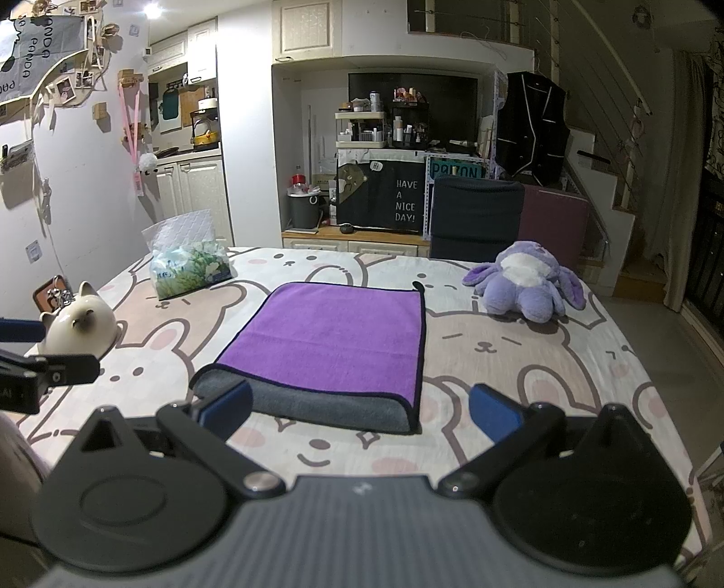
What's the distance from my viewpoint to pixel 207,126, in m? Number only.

2.27

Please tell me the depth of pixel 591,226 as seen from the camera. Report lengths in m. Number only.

1.91

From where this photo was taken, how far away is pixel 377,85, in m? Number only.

2.09

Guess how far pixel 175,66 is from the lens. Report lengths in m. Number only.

1.87

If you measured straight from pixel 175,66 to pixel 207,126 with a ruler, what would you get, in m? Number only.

0.64

